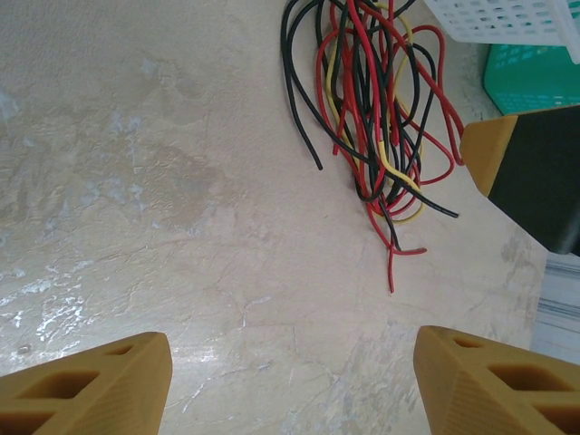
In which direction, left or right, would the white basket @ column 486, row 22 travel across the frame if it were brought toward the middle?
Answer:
left
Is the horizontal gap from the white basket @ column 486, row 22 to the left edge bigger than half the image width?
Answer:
yes
